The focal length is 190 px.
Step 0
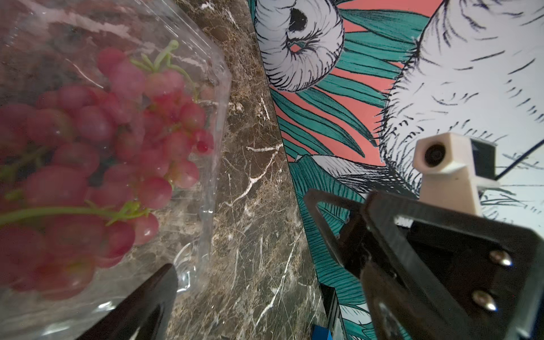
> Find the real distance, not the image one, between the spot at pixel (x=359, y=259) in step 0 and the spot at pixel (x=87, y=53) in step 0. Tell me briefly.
Just about 261 mm.
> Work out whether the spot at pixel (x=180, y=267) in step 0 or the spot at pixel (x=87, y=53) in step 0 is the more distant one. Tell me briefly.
That would be the spot at pixel (x=180, y=267) in step 0.
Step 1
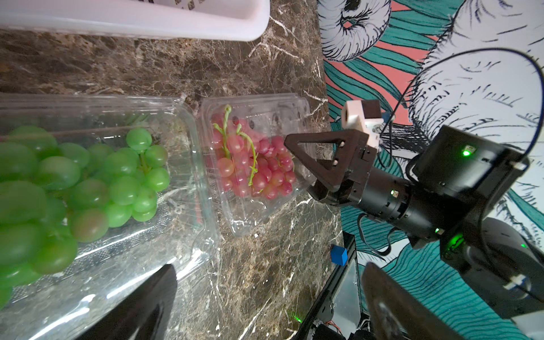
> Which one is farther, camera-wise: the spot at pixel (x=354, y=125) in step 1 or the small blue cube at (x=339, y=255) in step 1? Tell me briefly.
I'd go with the small blue cube at (x=339, y=255) in step 1.
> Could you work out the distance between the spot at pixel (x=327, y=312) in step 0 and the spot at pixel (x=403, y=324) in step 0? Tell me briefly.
I get 513 mm.
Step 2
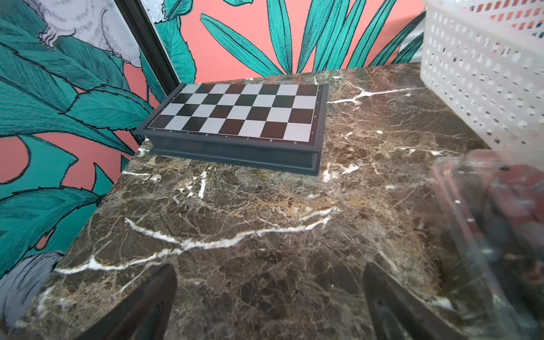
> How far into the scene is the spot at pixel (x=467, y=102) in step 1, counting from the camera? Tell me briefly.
390 mm or so.
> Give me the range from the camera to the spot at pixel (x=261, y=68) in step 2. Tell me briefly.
412 mm or so.
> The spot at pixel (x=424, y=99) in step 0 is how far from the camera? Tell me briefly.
The depth is 320 mm.
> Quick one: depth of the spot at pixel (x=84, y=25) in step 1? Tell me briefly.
78 mm, roughly.
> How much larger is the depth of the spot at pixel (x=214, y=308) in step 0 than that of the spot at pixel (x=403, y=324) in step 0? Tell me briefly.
by 136 mm
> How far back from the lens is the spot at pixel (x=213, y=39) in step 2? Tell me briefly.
About 385 mm from the camera.
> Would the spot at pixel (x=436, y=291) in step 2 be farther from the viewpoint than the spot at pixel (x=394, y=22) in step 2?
No
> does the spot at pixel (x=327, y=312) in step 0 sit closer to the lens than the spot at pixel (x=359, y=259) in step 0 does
No
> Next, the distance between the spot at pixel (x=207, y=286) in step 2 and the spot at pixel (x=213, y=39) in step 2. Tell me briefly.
Somewhere around 405 mm.
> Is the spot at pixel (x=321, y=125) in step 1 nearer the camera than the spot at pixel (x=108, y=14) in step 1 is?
No
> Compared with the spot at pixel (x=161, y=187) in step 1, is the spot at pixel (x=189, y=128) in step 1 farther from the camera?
Yes
